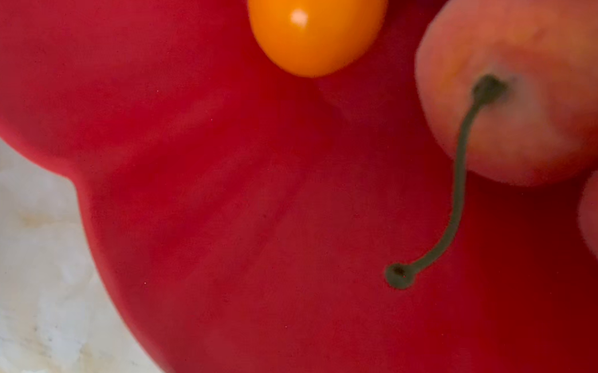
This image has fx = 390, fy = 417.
What's the length of the vector from the red flower-shaped fruit bowl at (244, 218) to the spot at (350, 195)? (in m) Answer in JSON. Answer: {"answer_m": 0.028}
Estimate the real-world distance between the spot at (309, 297) and the spot at (281, 283). (in m) Answer in JSON. Answer: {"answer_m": 0.007}
Measure the spot at (223, 84) to the spot at (69, 278), straight line. (in m) Answer in JSON. Answer: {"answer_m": 0.098}
Which of the two, the spot at (69, 278) or the spot at (309, 297), is further from the camera? Answer in JSON. Answer: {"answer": "spot at (69, 278)"}
What is the direct line distance between the spot at (171, 42) and the spot at (209, 157)? (in m) Answer in JSON. Answer: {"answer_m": 0.034}
How far away does the red flower-shaped fruit bowl at (244, 218) sit from the point where this was shot? (in m) Answer in JSON. Answer: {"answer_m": 0.092}
camera to the spot at (171, 42) distance pls
(in m) Answer in JSON. Answer: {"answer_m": 0.103}
